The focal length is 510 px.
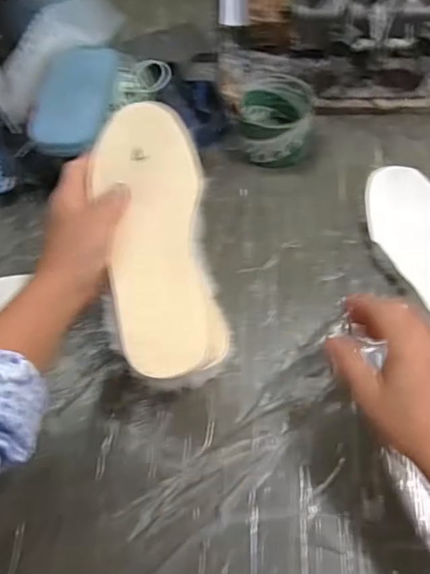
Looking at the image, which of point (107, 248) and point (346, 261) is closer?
point (107, 248)

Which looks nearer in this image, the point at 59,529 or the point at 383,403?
the point at 383,403

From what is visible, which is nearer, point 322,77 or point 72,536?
point 72,536

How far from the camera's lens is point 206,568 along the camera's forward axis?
0.386 meters

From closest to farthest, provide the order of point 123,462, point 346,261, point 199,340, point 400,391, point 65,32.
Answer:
point 400,391 → point 199,340 → point 123,462 → point 346,261 → point 65,32

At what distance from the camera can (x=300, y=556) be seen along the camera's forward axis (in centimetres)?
38.2

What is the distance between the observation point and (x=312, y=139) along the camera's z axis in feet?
1.909

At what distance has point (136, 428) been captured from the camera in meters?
0.445

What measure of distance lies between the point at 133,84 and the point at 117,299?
296 millimetres

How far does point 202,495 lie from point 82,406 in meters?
0.133

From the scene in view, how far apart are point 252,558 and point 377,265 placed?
28.9 centimetres

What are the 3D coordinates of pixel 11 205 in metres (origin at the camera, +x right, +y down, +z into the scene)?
(-0.214, -0.087, 0.569)

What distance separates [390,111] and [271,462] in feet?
1.392

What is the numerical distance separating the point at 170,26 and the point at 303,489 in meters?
0.606

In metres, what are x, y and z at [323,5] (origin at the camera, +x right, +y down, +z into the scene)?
(0.125, -0.322, 0.575)

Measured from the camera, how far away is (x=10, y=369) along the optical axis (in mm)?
330

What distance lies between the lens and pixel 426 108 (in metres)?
0.583

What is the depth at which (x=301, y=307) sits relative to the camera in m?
0.485

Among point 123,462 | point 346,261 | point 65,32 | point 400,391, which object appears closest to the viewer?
point 400,391

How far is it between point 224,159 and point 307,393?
0.931 ft

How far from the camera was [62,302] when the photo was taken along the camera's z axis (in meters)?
0.379

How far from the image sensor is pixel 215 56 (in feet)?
2.146

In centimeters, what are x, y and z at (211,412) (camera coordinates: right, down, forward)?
(-0.2, 11.0, 44.6)
